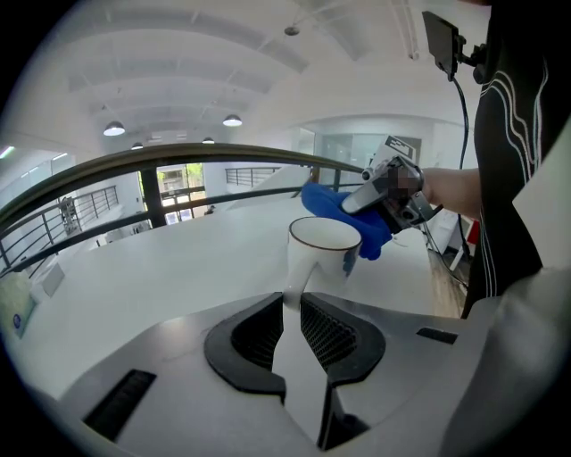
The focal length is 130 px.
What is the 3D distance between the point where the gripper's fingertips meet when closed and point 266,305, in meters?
0.037

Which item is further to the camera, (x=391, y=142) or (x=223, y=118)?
(x=223, y=118)

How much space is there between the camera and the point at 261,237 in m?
0.316

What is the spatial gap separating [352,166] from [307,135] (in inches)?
139.18

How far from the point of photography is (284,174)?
267.1 cm

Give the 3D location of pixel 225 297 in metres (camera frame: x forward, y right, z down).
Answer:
(0.160, -0.086, 0.095)

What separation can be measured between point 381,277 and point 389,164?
0.624 ft

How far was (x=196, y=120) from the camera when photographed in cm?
365.0

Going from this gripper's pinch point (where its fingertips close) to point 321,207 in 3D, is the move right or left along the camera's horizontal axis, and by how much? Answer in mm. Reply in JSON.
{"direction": "right", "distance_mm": 38}

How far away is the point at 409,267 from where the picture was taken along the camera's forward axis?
8.75 inches

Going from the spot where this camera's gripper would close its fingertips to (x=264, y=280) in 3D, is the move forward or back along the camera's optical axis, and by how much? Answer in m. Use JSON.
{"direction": "forward", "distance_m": 0.087}

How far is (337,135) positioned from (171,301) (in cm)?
544.0

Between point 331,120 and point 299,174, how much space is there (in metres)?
1.788

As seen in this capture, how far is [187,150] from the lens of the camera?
1.286ft

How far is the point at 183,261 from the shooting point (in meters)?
0.214

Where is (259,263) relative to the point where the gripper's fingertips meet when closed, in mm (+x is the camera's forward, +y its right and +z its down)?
(123, -62, 12)

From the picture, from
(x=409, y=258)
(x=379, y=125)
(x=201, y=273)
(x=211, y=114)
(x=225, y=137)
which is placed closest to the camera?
(x=201, y=273)

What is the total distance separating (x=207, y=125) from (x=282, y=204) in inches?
241.20

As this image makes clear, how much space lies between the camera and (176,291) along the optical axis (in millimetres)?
151

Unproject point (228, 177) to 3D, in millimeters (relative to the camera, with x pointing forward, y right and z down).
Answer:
(5926, -2886, -2392)

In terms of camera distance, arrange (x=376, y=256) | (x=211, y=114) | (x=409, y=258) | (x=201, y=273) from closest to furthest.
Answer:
(x=376, y=256), (x=201, y=273), (x=409, y=258), (x=211, y=114)

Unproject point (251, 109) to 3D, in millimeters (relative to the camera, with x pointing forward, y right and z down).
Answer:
(3782, -1346, -4170)

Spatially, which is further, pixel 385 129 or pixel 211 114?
pixel 211 114

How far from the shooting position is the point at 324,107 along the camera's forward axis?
2.563m

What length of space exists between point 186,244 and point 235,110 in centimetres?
593.1

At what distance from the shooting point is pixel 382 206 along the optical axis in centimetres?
20.1

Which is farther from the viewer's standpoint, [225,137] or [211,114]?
[225,137]
